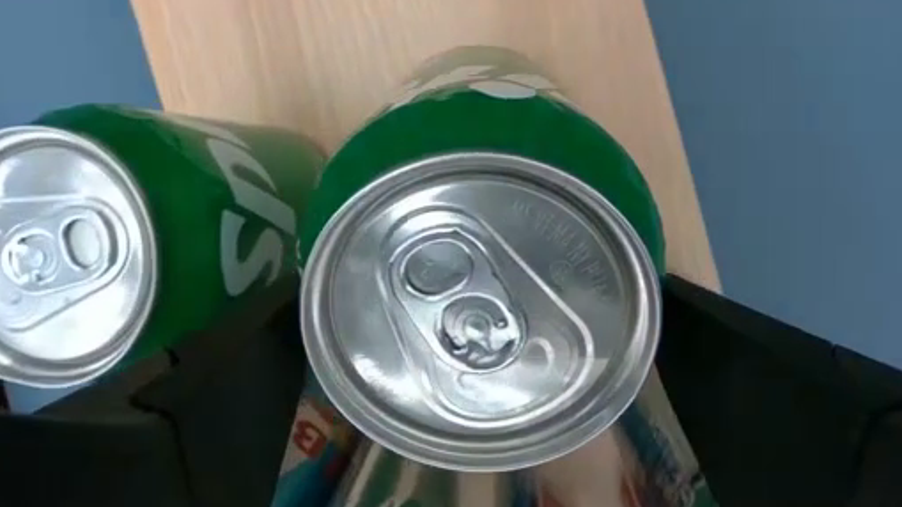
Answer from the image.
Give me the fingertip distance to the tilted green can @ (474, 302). approx. 0.019 meters
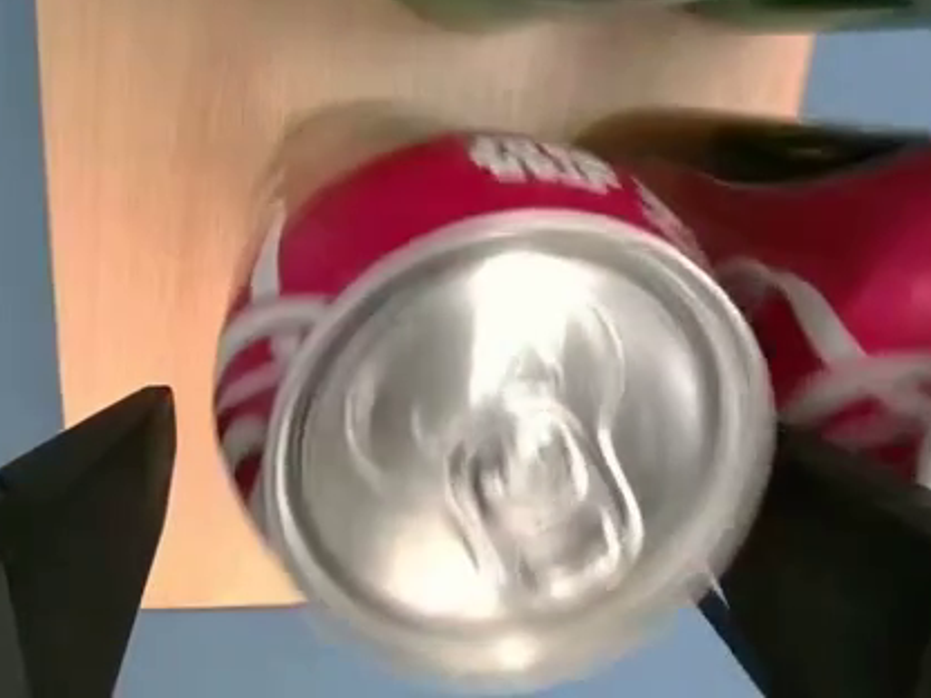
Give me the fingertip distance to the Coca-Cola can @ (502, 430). approx. 0.036 meters
